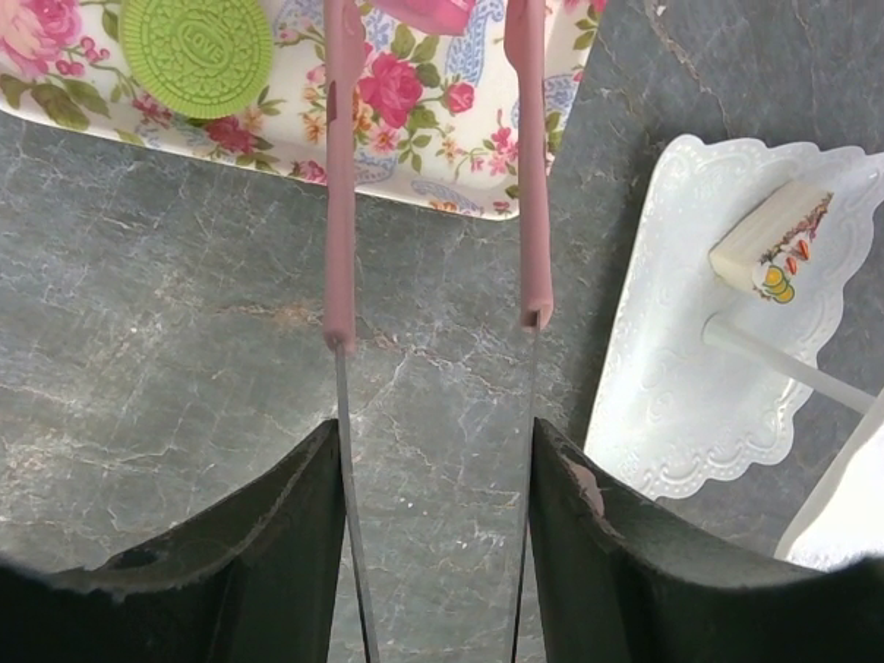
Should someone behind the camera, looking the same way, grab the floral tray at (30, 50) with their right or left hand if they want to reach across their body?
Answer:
right
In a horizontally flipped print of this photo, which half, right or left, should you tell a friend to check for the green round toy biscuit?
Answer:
right
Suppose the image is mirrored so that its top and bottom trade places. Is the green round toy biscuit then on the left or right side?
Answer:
left
